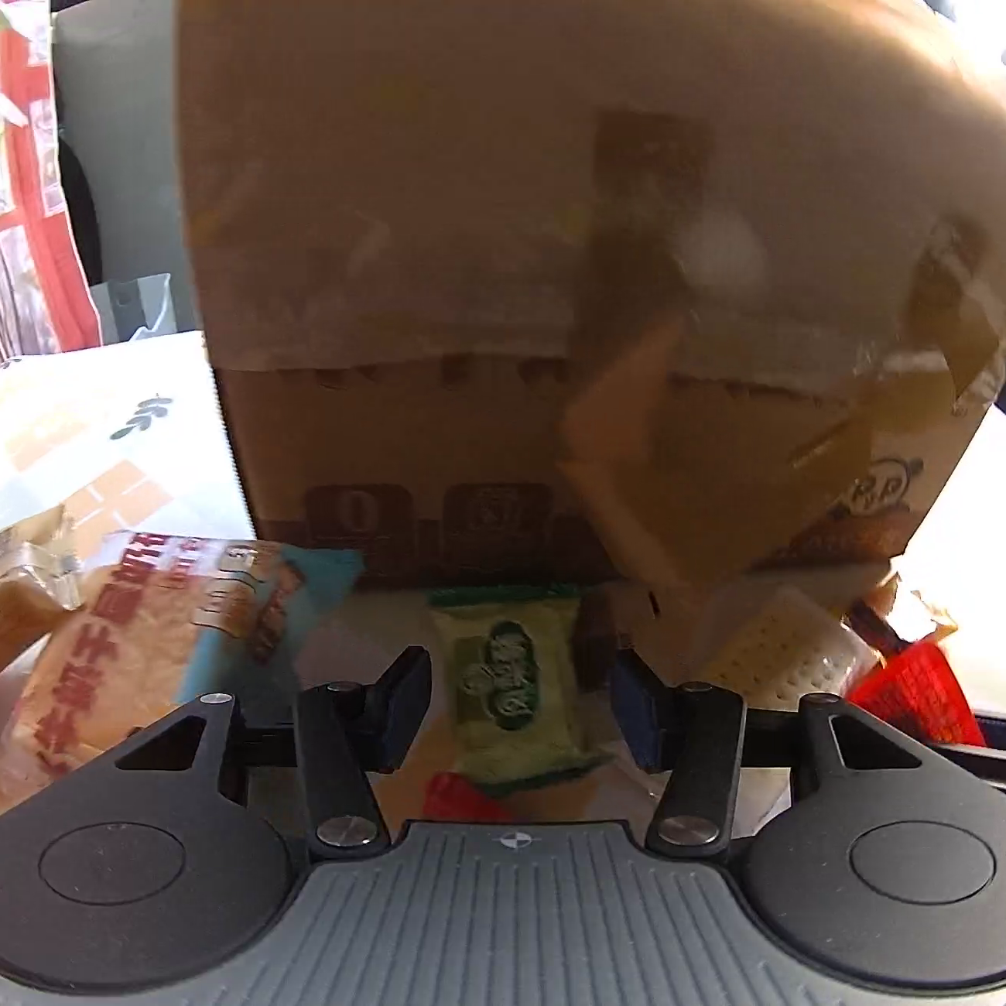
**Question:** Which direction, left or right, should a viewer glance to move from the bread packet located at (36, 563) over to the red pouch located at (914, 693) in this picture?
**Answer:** right

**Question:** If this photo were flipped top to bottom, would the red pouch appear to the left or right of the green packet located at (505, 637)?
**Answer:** right

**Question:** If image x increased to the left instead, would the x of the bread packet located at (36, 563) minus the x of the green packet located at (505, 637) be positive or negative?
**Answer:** positive

